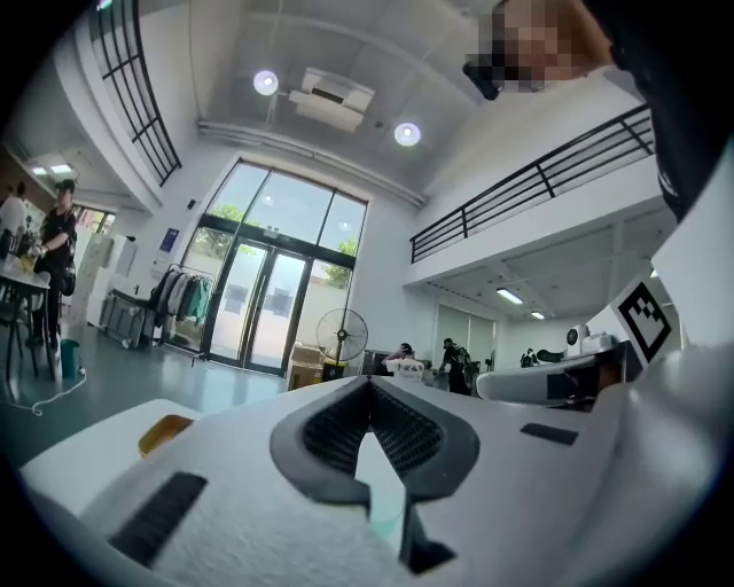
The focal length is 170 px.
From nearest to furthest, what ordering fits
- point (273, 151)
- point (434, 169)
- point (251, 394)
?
point (251, 394)
point (273, 151)
point (434, 169)

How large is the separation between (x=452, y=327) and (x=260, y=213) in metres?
5.889

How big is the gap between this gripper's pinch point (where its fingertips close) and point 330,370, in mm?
3062

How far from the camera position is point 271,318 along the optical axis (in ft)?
10.218

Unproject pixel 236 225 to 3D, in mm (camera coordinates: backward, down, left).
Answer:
(-2997, -1371, 2732)

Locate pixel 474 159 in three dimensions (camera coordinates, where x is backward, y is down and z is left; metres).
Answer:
(-3.062, -3.036, -2.476)

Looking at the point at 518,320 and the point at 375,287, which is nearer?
the point at 375,287

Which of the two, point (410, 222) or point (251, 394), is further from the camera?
point (410, 222)

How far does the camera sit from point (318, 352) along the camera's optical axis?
2.935 m

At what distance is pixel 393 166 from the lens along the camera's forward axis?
462.1 centimetres

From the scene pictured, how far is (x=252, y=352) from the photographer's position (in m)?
2.843

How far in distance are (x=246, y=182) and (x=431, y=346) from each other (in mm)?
6269

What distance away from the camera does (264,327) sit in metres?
3.025

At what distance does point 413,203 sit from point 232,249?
4.778 meters

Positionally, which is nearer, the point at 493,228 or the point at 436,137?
the point at 493,228

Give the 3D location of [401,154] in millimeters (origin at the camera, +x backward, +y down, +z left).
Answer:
(-4151, -3911, -991)

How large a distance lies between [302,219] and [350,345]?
3.026 meters

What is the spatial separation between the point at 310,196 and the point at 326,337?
11.307 feet

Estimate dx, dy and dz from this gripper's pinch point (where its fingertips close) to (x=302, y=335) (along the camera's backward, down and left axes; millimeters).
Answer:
(-3206, 854, 1323)

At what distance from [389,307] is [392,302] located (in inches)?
6.68

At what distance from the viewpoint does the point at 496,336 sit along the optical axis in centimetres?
568.3

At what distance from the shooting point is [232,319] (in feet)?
9.103

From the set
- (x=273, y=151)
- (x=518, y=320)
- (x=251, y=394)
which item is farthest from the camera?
(x=518, y=320)

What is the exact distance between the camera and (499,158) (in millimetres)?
2457

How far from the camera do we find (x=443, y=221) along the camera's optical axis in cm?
364.5

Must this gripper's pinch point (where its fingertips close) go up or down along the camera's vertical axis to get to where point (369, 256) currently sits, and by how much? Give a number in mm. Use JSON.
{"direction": "up", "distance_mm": 867}

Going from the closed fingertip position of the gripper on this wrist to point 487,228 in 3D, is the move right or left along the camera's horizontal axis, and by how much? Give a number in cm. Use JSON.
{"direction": "right", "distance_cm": 195.7}
